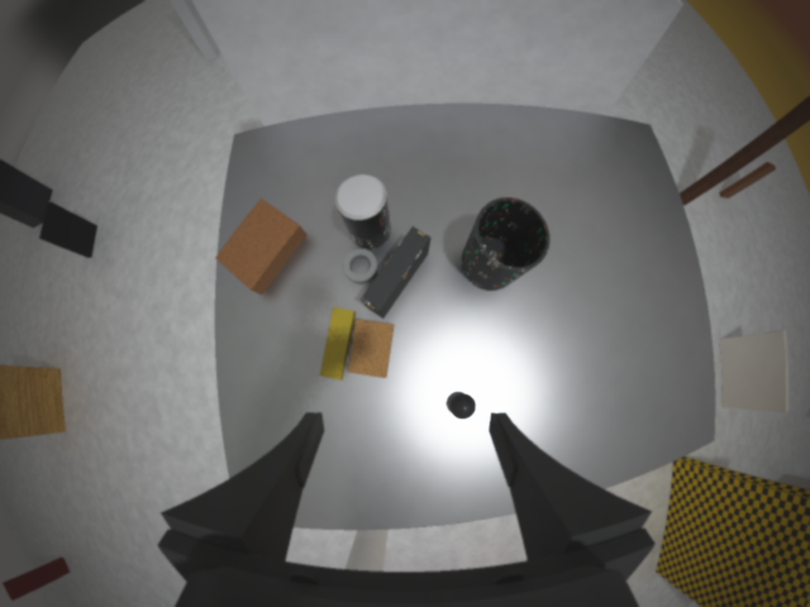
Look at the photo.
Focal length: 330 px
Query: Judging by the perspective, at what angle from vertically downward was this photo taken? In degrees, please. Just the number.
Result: 10
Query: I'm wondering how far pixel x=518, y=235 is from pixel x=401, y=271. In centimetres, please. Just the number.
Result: 18.3
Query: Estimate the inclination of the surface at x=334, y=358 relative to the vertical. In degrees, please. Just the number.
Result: 90
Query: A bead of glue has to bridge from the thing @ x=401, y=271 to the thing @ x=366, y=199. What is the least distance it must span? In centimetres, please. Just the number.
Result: 3.5
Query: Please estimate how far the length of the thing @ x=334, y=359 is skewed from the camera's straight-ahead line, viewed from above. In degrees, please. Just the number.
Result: 15
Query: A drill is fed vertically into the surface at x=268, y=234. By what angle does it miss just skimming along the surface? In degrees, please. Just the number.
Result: 90
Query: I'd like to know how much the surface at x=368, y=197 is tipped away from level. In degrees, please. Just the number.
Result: 0
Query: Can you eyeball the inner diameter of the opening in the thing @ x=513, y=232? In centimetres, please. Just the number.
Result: 8.9
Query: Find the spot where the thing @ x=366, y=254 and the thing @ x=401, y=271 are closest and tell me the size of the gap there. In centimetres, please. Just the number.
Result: 1.8
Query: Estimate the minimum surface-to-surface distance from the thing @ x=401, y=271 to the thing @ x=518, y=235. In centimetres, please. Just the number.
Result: 5.1
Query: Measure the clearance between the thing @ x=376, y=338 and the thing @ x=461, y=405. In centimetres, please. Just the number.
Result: 9.8
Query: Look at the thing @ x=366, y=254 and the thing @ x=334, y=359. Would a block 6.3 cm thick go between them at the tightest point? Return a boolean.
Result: False
